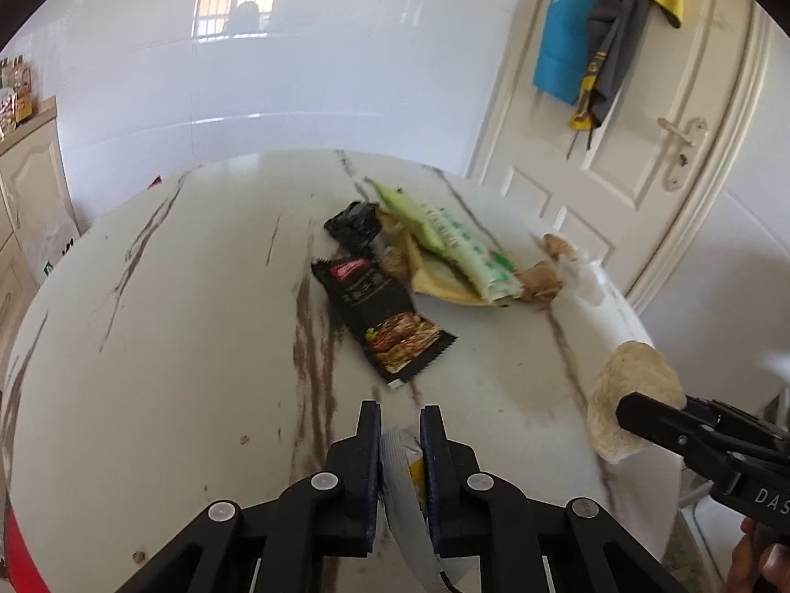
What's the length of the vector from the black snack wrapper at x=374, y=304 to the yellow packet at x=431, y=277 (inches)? 1.9
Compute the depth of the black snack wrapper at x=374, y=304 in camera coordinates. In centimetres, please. 23.3
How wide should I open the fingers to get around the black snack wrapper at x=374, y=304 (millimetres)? 49
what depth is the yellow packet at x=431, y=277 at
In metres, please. 0.249
